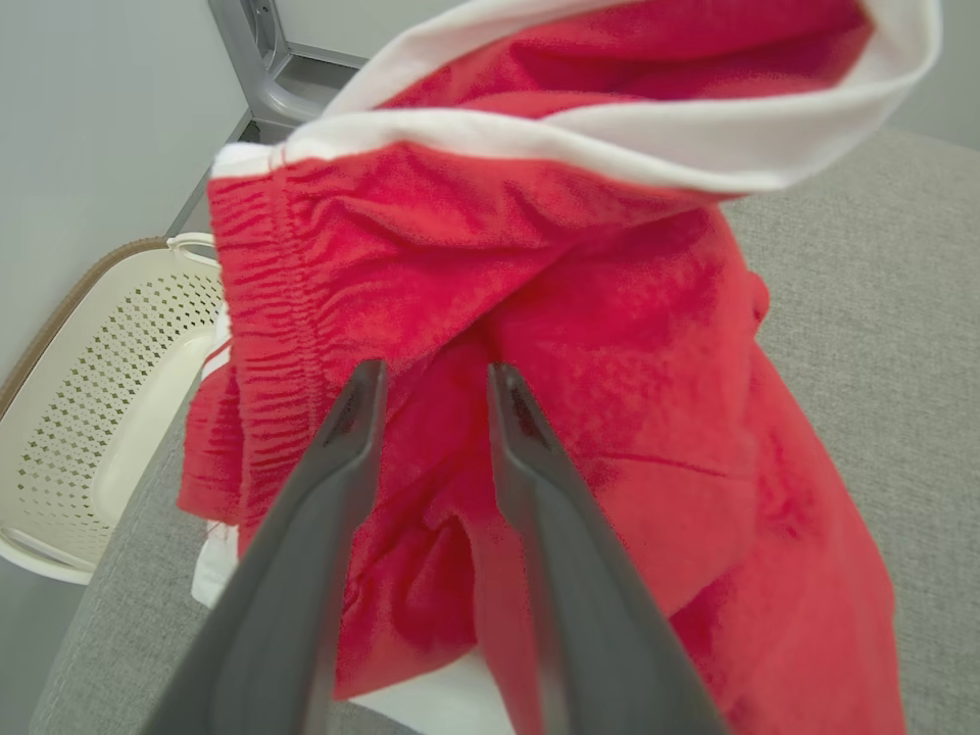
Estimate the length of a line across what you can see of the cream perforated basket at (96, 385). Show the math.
Actual size ≈ 31.4 cm
Opposite edges: (5, 556), (177, 237)
Size in pixels = √((177 - 5)² + (556 - 237)²) = 362 px
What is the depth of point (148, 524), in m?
0.200
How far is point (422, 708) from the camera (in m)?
0.151
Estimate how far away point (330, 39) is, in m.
0.706
